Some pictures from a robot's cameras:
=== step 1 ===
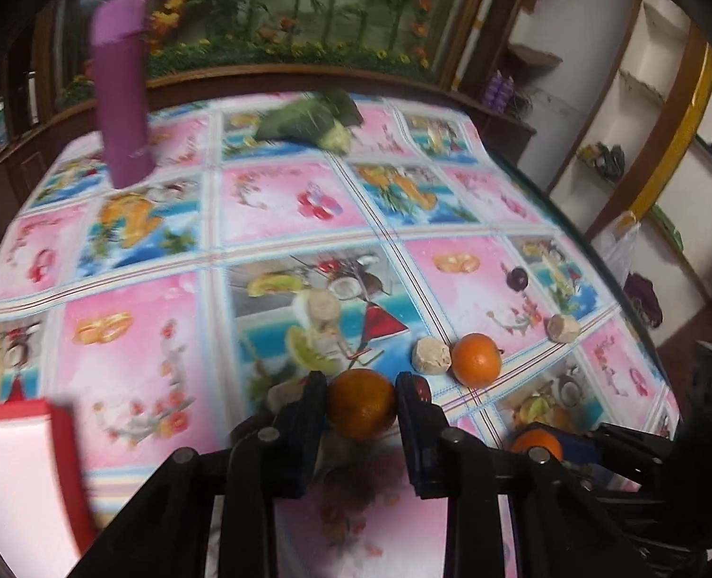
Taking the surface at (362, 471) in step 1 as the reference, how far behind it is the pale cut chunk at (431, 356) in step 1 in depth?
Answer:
about 3.8 cm
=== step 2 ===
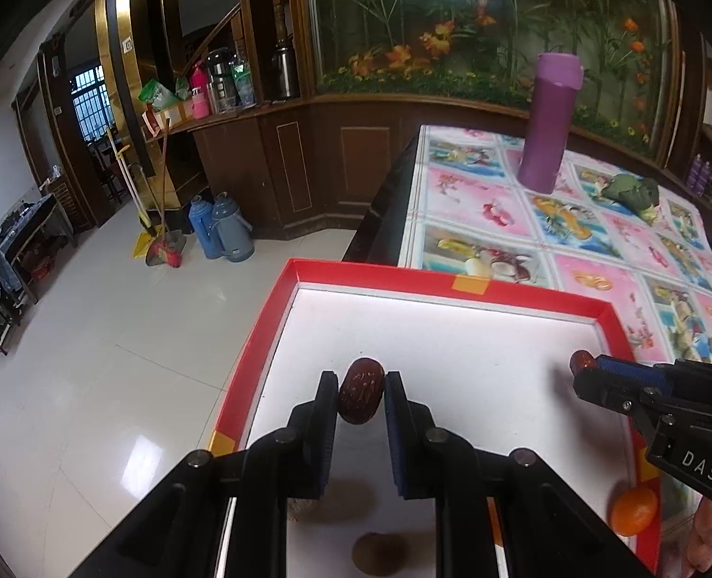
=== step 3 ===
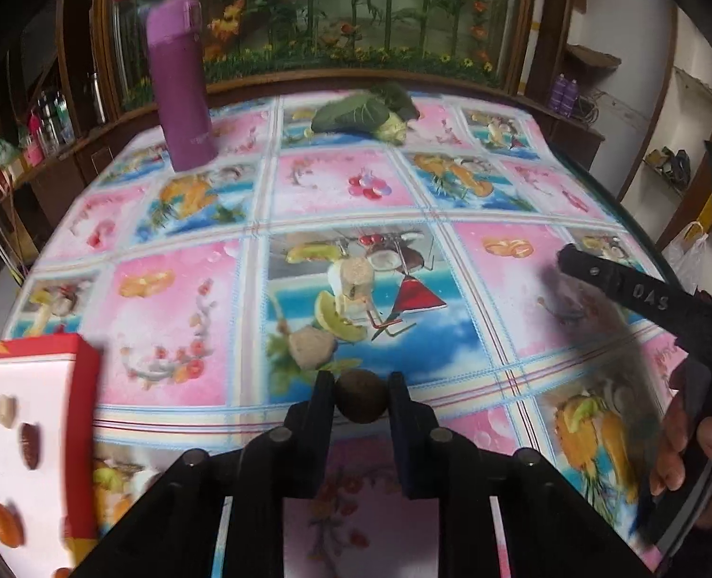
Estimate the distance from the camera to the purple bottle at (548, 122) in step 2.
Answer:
about 28.3 cm
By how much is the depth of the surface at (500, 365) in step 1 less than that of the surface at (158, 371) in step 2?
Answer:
88.0 cm
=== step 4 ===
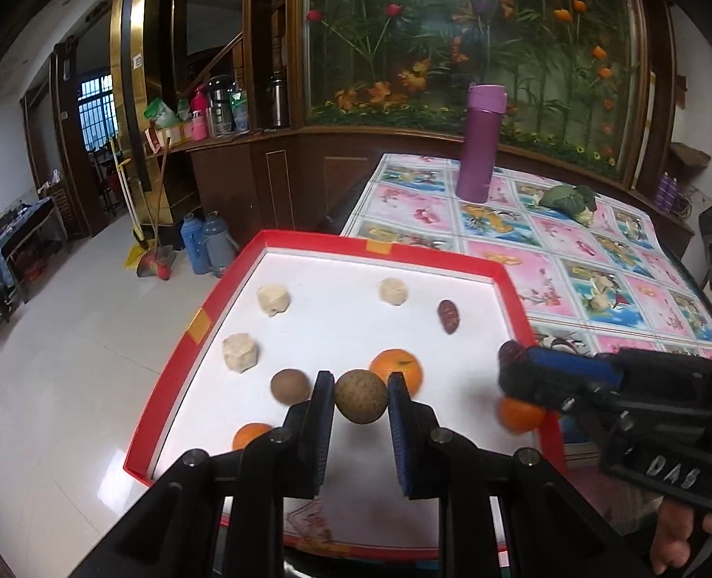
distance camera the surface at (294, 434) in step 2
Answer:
about 7.6 cm
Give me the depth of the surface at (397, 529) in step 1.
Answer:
about 11.1 cm
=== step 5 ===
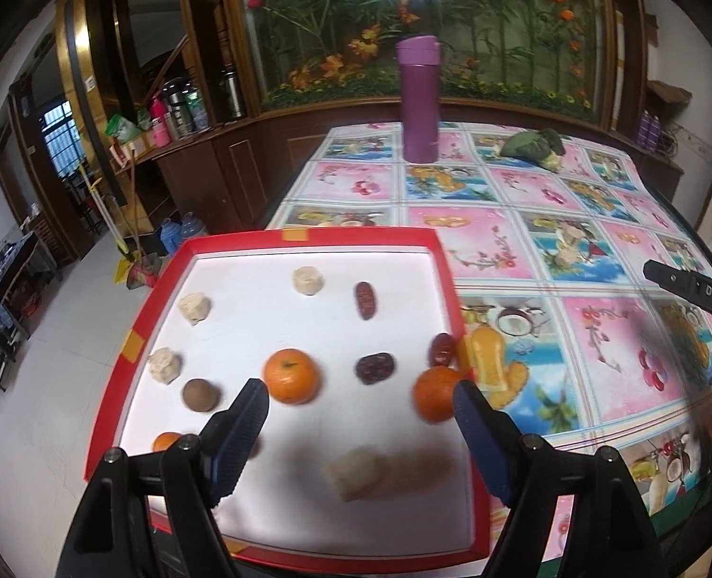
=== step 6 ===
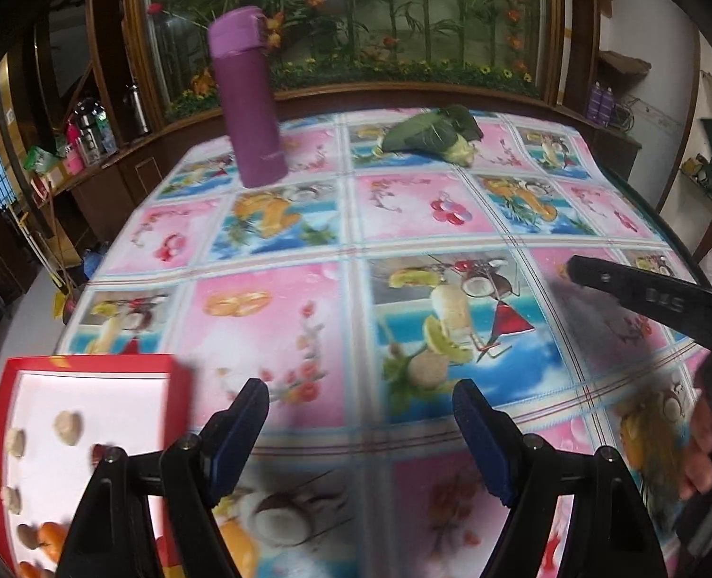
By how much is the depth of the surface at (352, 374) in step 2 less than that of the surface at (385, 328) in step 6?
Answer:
7.0 cm
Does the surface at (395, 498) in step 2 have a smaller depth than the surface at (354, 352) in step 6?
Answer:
yes
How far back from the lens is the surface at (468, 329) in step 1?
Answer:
about 20.6 cm
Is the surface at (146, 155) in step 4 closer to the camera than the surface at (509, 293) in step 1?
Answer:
no
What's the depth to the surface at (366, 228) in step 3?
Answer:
about 22.0 cm
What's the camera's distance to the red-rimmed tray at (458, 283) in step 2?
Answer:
about 19.0 cm
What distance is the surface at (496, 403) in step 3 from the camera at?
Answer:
about 13.6 cm
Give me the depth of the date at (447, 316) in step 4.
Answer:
about 23.5 cm
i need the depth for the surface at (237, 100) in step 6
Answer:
about 25.1 cm
